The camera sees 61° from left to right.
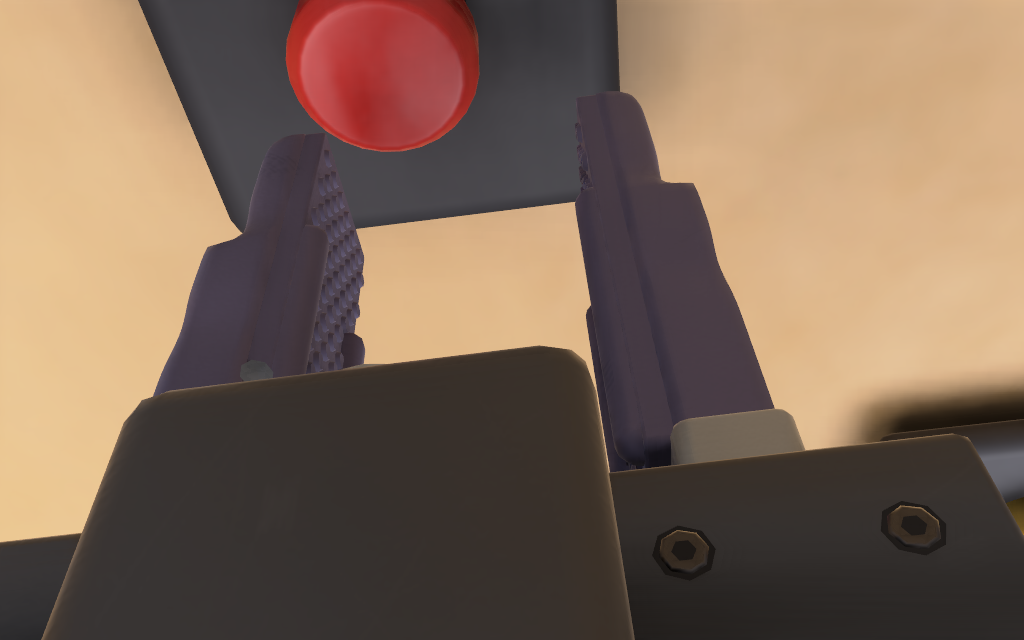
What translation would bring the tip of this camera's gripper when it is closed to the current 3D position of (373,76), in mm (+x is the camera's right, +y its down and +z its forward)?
(-17, -20, 4)

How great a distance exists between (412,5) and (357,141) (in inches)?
1.16

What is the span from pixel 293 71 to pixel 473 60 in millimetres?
33

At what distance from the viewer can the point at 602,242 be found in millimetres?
116

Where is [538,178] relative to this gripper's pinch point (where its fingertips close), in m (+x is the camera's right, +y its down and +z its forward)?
(0.015, -0.006, 0.036)

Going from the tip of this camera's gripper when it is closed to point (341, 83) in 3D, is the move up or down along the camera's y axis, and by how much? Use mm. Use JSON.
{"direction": "up", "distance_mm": 19}

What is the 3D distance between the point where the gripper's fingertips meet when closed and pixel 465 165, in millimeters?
34

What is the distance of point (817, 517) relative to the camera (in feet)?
0.228

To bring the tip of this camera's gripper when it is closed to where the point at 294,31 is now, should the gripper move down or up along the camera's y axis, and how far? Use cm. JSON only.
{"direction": "up", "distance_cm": 2.7}

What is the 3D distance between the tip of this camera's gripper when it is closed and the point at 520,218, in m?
0.085

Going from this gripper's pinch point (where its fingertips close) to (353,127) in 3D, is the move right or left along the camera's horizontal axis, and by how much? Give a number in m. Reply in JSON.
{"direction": "left", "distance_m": 0.022}

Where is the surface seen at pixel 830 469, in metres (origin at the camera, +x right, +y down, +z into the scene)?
(0.026, 0.012, 0.073)

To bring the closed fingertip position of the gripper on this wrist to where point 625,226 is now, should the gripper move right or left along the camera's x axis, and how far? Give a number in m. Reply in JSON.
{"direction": "right", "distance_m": 0.024}

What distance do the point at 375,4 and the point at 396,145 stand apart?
28mm

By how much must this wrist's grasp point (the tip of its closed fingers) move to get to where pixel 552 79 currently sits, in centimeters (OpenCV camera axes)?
(1.7, -2.4, 2.0)

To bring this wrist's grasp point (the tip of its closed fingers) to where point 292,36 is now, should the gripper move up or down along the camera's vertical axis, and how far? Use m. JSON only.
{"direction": "up", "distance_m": 0.026}

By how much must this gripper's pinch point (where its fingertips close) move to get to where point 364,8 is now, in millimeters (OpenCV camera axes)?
(-17, -29, -5)

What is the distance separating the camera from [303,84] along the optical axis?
0.526ft

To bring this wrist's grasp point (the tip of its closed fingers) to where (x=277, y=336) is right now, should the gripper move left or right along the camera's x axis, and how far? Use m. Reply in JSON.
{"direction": "left", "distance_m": 0.021}

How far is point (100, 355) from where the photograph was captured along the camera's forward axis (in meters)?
0.269
